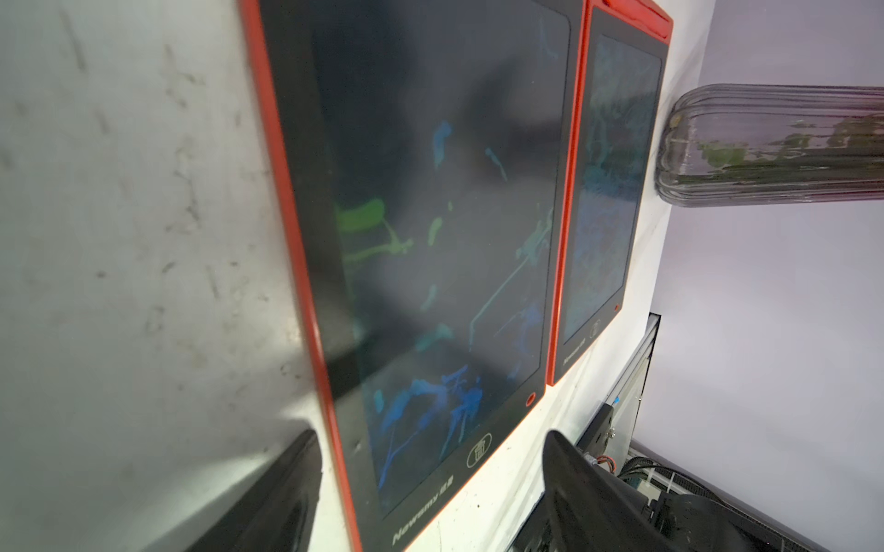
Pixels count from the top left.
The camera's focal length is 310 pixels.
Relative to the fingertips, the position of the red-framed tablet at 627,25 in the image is higher.
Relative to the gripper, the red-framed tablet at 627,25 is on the right.
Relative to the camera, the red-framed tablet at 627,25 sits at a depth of 17.6cm.
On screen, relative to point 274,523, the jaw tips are higher.
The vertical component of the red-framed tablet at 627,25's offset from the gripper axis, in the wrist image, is 12.6cm up.
